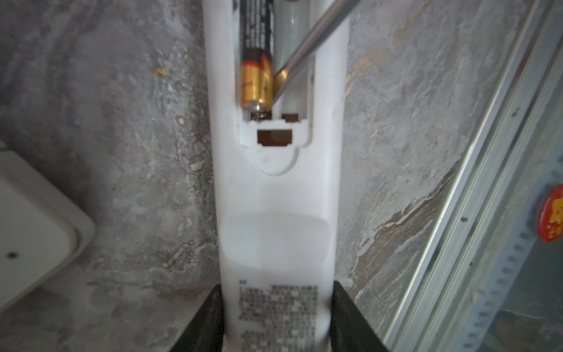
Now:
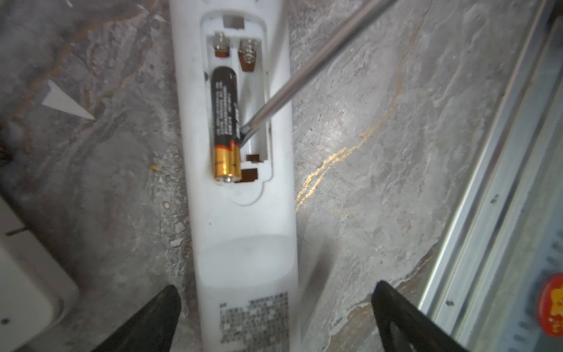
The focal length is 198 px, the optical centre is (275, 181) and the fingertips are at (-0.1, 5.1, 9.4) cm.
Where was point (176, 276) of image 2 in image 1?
[201, 204]
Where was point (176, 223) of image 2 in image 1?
[194, 143]
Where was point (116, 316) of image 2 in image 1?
[141, 251]
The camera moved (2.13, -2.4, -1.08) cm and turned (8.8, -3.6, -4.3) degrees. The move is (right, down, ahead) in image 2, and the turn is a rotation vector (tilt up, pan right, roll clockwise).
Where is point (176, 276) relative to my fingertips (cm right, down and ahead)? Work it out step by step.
In image 1: (201, 204)
Lens distortion: small, but non-square pixels can throw off triangulation
Estimated depth ≈ 10.1 cm
Right of the camera ≈ -5.0 cm
Down from the camera ≈ 4.5 cm
From the fingertips = (right, down, depth) - fingertips = (-5.0, 4.5, 10.1) - (-0.1, 5.1, 9.4) = (-4.9, -0.6, 0.7) cm
If I closed now, would that point be between the fingertips? maybe
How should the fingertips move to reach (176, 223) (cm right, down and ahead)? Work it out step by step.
In image 1: (194, 143)
Lens distortion: small
With the camera's turn undone = (194, 143) rotated by (-8.8, 3.6, 4.3) degrees = (211, 169)
Parallax in y = 169 - 223 = -54 px
Pixels from centre = 169 - 181 = -12 px
Depth = (focal length × move down - pixels from centre × move ahead) / parallax = (198 × (-2.4) - (-12) × (-1.08)) / (-54) = (-475.2 - 12.96) / (-54) = -488.16 / (-54) = 9.0 cm
Right of the camera = (x - centre x) × depth / focal length = (176 - 275) × 9.0 / 198 = -4.5 cm
Down from the camera = (y - centre y) × depth / focal length = (223 - 181) × 9.0 / 198 = 1.9 cm
From the fingertips = (right, down, depth) - fingertips = (-4.5, 1.9, 9.0) - (-0.1, 5.1, 9.4) = (-4.4, -3.2, -0.4) cm
If I closed now, would that point be between the fingertips? no
